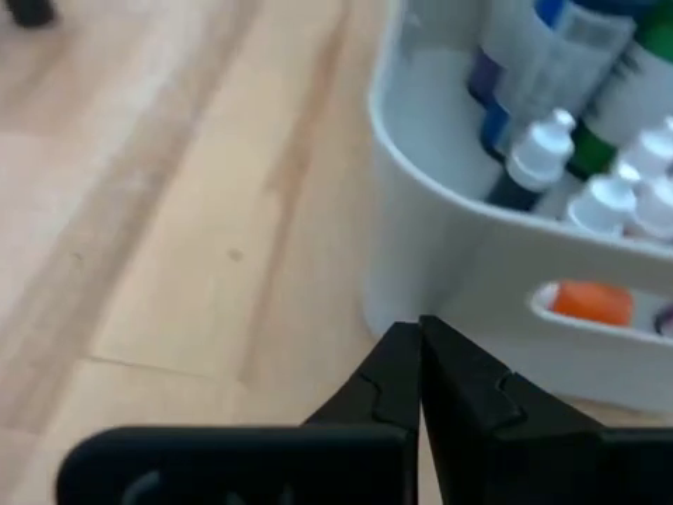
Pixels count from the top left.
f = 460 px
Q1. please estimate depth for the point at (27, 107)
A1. Close to 191 mm.

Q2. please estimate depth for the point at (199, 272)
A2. Close to 155 mm.

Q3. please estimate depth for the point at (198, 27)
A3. Close to 234 mm.

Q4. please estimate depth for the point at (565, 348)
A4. Close to 117 mm.

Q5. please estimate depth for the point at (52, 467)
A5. Close to 119 mm.

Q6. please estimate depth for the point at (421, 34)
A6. Close to 236 mm.

